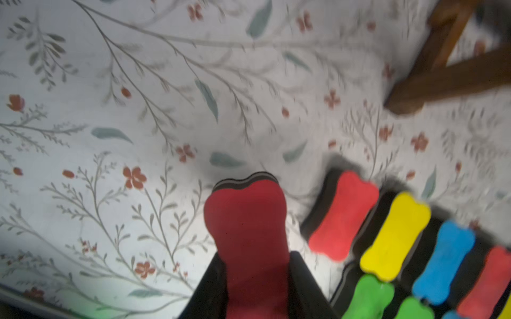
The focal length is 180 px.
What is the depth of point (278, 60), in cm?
14.6
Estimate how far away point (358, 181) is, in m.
0.141
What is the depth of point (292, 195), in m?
0.160
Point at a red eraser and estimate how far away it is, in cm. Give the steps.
Location: (355, 197)
Opposite edges: (326, 255), (362, 180)
Apparent size = √((362 − 326)² + (255 − 180)²) = 83 px
Real size ≈ 6.5 cm
Distance = focal length × real size ÷ apparent size = 180 × 6.5 ÷ 83 = 14.1 cm
